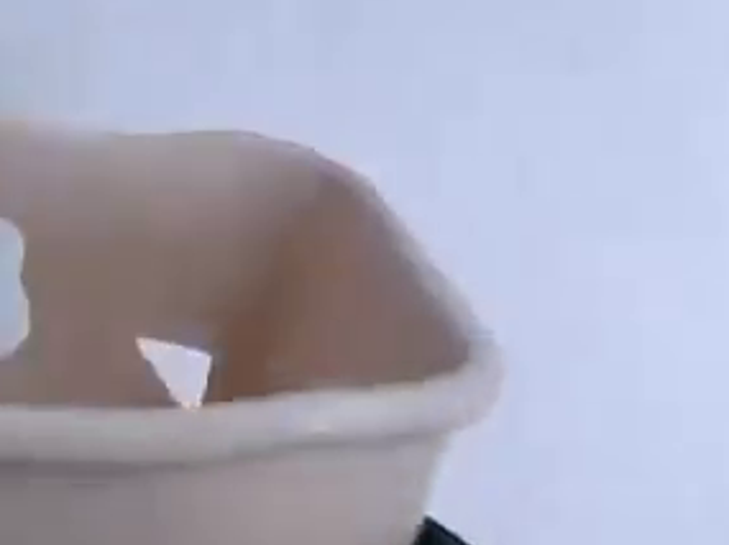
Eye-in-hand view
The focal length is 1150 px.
Tell me the distance between the camera and the spot at (653, 213).
Maybe 28.7 cm.

Tell me the distance between the camera and the spot at (436, 152).
Maybe 28.8 cm.

Tell me the distance between the camera and the spot at (507, 484).
Maybe 27.0 cm.

Tell me the distance between the camera and the spot at (188, 29).
Maybe 29.2 cm.

Tell me the distance between the camera and the spot at (277, 72).
Maybe 29.1 cm.

Tell me the distance between the camera and the spot at (374, 124).
Maybe 28.9 cm.

I'm checking: the spot at (318, 52) further than 20 cm from the camera?
yes

